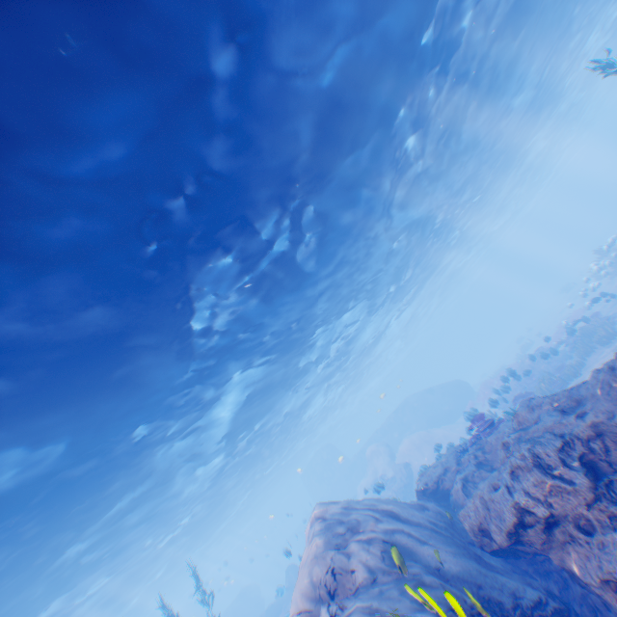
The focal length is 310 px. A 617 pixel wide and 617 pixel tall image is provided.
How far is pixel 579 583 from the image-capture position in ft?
18.1

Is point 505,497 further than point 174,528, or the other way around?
point 174,528

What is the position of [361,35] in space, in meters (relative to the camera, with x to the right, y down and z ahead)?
(1.45, -7.55, 8.52)

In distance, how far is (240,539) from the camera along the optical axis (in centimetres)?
6638

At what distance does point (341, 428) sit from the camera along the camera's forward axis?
71688 millimetres

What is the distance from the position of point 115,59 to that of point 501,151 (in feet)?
92.9

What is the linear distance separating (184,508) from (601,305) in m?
36.2

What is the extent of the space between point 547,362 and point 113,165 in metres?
27.0

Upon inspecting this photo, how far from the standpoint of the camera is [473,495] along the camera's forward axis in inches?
261

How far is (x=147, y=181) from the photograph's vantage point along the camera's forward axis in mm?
6941

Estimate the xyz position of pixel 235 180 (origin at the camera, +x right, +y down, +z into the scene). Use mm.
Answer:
(-2028, -3558, 8594)

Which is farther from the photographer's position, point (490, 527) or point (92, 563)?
point (92, 563)

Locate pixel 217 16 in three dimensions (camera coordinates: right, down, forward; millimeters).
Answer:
(-1760, -5635, 5961)

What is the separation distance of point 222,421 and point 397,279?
1769 cm

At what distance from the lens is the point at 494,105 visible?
58.9 ft

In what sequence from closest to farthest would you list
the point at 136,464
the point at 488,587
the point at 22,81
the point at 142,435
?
the point at 22,81 → the point at 488,587 → the point at 142,435 → the point at 136,464

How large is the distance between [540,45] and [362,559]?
25741mm

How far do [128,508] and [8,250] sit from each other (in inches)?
666

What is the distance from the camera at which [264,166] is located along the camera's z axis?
8.99 m

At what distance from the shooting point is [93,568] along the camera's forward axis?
61.2 feet

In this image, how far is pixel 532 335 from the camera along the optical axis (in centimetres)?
3844

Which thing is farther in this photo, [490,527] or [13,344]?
[13,344]

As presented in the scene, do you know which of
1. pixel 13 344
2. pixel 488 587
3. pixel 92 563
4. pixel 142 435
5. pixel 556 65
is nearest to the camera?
pixel 488 587
